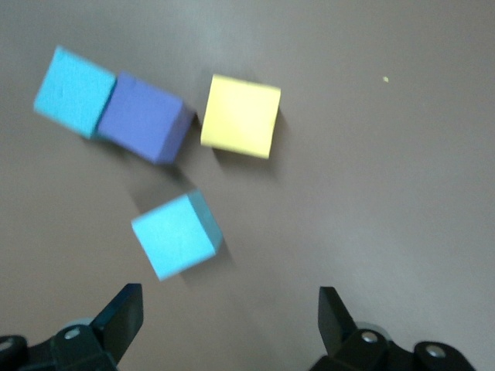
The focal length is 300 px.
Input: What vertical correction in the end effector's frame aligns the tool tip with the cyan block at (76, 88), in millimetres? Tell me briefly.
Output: Move 142 mm up.
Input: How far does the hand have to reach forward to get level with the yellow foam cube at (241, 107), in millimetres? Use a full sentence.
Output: The forward distance from the fingertips along the approach axis to the yellow foam cube at (241, 107) is 108 mm.
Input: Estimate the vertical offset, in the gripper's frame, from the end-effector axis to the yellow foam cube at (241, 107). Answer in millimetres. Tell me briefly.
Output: Move the gripper 124 mm up.
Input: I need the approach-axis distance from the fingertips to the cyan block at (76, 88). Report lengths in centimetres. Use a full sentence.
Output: The remaining forward travel before the fingers are even with the cyan block at (76, 88) is 11.2 cm.
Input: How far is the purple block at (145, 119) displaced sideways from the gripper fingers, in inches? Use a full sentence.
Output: Centering the tool tip on the purple block at (145, 119) calls for a sideways translation of 3.3 in left.
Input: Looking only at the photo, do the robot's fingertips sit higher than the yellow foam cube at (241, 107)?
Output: No.
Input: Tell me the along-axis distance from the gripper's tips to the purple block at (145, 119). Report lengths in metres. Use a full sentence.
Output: Depth-wise, along the approach, the purple block at (145, 119) lies in front of the fingers by 0.112 m.
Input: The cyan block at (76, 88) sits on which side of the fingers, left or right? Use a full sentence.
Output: Relative to my fingers, the cyan block at (76, 88) is on my left.
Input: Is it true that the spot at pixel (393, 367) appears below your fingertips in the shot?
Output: Yes.
